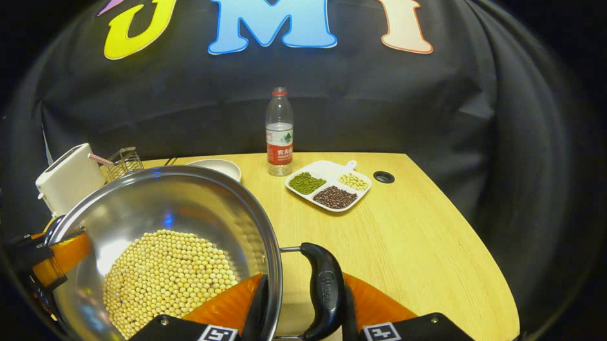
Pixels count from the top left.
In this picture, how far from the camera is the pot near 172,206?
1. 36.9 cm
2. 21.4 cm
2
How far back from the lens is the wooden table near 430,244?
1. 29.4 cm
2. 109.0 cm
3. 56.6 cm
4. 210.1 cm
1
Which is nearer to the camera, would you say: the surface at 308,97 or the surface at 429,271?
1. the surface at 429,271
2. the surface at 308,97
1
